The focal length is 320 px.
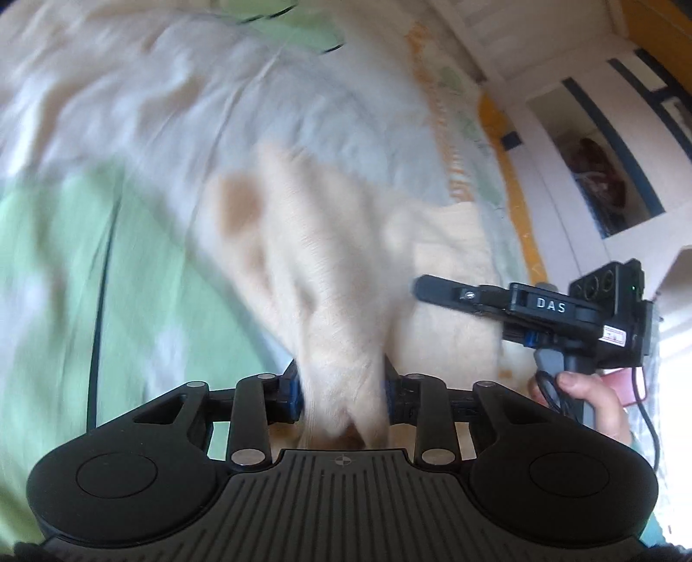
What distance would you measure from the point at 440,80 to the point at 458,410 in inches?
46.01

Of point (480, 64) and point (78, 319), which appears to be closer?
point (78, 319)

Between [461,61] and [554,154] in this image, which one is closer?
[554,154]

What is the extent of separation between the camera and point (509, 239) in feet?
2.34

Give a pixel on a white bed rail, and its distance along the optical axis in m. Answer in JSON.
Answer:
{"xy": [498, 43], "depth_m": 0.925}

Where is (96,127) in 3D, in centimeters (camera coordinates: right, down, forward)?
(-12.8, -8.3, 11.4)

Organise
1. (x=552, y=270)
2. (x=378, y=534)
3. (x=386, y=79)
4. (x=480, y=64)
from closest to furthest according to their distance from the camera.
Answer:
(x=378, y=534)
(x=386, y=79)
(x=552, y=270)
(x=480, y=64)

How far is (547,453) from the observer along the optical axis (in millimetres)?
53

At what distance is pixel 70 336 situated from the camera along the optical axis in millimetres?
89

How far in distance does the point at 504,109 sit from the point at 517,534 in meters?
1.48

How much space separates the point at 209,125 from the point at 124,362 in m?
0.15

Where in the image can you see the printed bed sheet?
(56, 268)

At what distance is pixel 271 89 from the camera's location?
23.2 centimetres

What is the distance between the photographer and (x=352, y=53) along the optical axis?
408 millimetres

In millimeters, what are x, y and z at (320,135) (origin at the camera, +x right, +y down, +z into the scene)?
(-19, -132, 257)

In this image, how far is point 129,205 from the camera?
4.80 inches

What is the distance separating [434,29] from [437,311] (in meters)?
1.28

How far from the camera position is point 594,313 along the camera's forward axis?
153 mm

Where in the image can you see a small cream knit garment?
(329,260)

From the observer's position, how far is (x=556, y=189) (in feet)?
2.87
